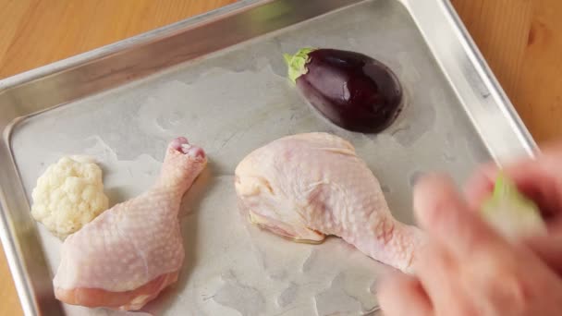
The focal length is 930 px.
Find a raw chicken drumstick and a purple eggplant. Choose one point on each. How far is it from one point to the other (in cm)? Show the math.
Raw chicken drumstick: at (322, 198), depth ≈ 63.9 cm
Purple eggplant: at (347, 88), depth ≈ 67.2 cm
Gap in the image plane ≈ 8.0 cm
Depth gap = 67.2 − 63.9 = 3.3 cm
Straight-line distance = √(gap in the image plane² + depth gap²) = √(8.0² + 3.3²) = 8.7 cm
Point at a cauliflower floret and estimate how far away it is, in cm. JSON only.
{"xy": [68, 196], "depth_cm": 64.9}
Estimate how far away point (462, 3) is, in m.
0.740
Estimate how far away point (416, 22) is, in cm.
73.4
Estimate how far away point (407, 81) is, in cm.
71.2
